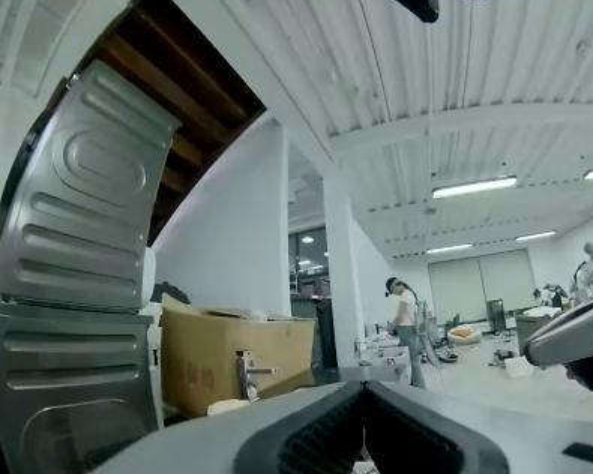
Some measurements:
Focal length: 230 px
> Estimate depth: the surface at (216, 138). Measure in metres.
1.900 metres
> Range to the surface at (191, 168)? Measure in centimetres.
201.6 centimetres
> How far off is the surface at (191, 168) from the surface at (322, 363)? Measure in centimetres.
206.7 centimetres
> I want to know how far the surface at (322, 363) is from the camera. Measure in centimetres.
183.0 centimetres
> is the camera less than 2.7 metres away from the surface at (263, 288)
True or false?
true
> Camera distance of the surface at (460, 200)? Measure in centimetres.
319.9 centimetres
